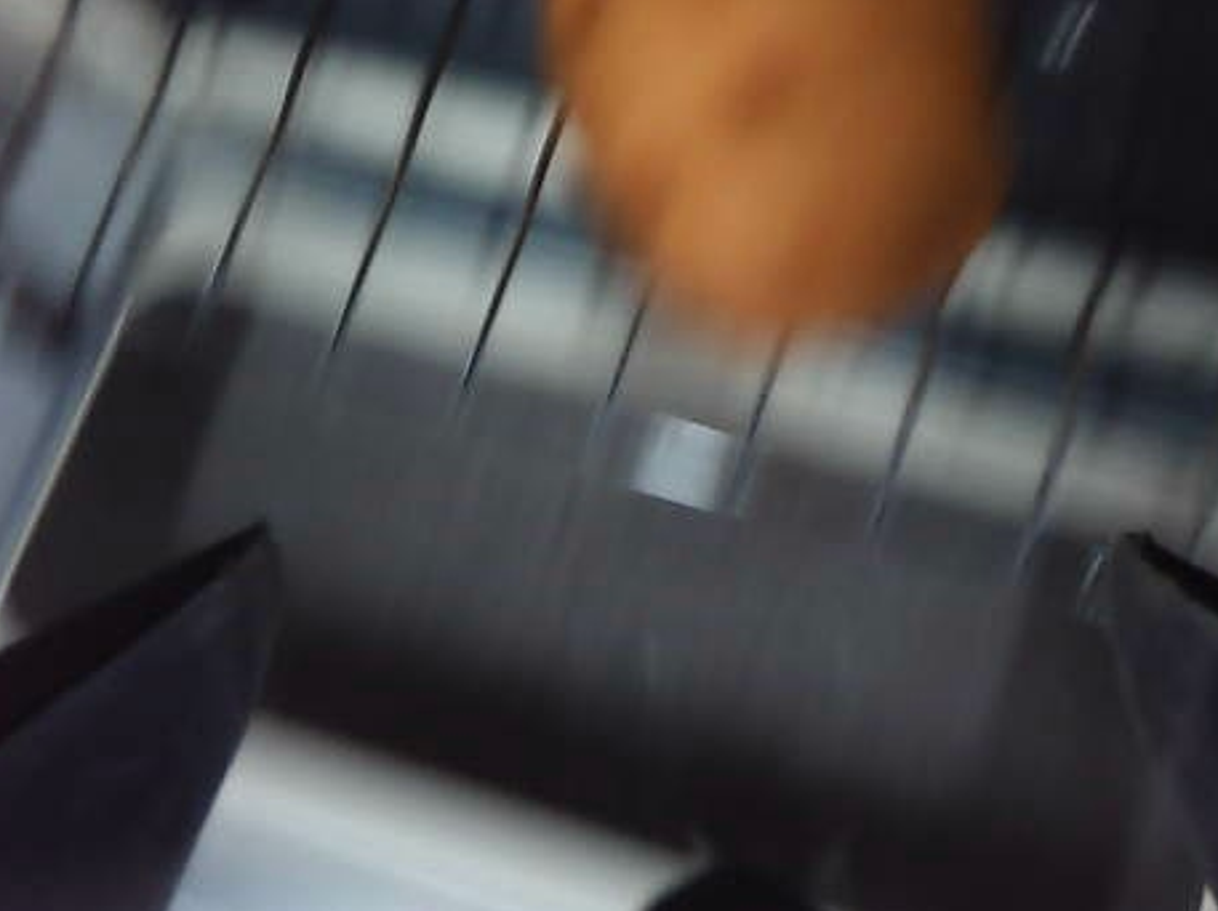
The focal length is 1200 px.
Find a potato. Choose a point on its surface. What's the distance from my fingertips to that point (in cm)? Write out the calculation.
Where the fingertips would meet: pixel (713, 558), depth ≈ 13.4 cm
Potato: pixel (774, 91), depth ≈ 14.8 cm
Forward = object depth − fingertip depth = 14.8 − 13.4 = 1.4 cm
Right of the fingertips ≈ 0.8 cm
Down from the fingertips ≈ -5.5 cm
Total distance = √(forward² + right² + down²) = √(1.4² + 0.8² + (-5.5)²) = 5.7 cm
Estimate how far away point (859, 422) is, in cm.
26.7
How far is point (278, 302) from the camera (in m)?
0.280
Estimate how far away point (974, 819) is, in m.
0.247
